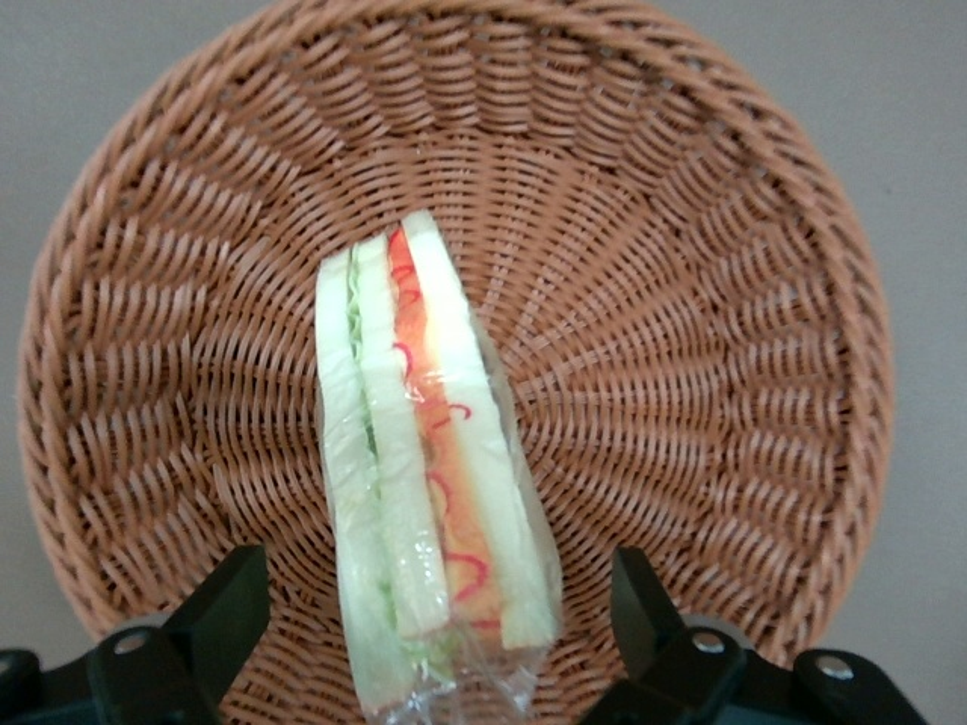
Question: How does the arm need to move the fingertips, in the gripper frame, to reach the basket at (x=726, y=302), in m? Reply in plain English.
Answer: In the tool frame, the basket at (x=726, y=302) is offset from the fingertips by 0.107 m right, 0.067 m up and 0.080 m forward.

Question: Give the horizontal offset in the image from the fingertips to the sandwich at (x=431, y=484). Measure in m. Reply in plain English.
Answer: The arm's lateral step to align the jaws with the sandwich at (x=431, y=484) is 0.002 m left.

Question: In the tool frame, what's the up-or-down component of the offset to the sandwich at (x=431, y=484) from the tool axis, in m? Reply in plain English.
Answer: The up/down move of the end effector in its own frame that lines it up with the sandwich at (x=431, y=484) is 0.027 m up.

Question: Work out how far the sandwich at (x=431, y=484) is from the camera's viewpoint. Measure in m. Reply in plain English.
Answer: The sandwich at (x=431, y=484) sits 0.144 m from the camera.

